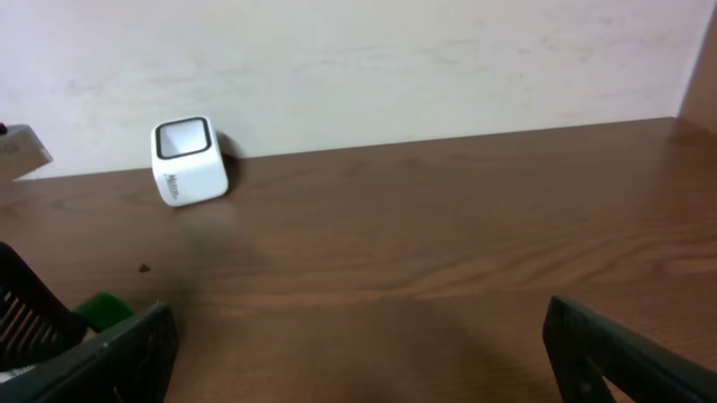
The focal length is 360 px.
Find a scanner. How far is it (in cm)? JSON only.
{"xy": [187, 160], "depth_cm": 46.8}
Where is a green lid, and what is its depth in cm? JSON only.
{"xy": [103, 307], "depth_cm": 25.4}
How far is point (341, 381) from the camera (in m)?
0.252
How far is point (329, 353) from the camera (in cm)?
27.3
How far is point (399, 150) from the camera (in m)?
0.574
